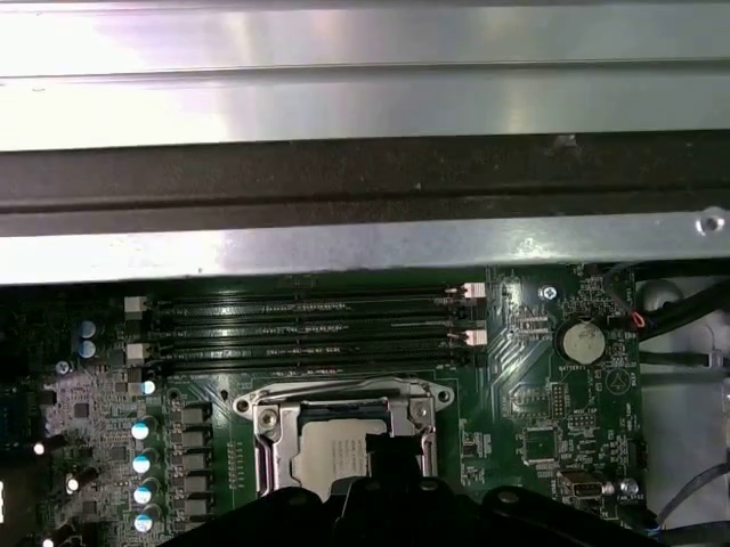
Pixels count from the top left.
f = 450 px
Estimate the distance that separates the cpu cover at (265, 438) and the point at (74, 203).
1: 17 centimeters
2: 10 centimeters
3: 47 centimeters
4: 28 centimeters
1
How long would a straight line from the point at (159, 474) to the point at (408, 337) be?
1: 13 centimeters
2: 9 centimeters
1
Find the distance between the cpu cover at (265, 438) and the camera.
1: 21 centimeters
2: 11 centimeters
1
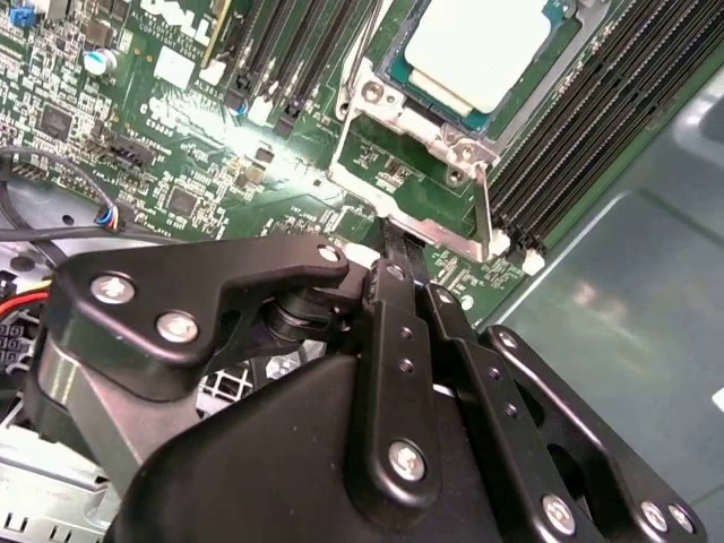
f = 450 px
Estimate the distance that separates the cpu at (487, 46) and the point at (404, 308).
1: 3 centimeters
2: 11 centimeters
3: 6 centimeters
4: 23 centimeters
2
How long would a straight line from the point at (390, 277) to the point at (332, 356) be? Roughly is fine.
4 centimeters
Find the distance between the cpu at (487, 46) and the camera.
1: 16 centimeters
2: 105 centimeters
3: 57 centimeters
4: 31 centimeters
1
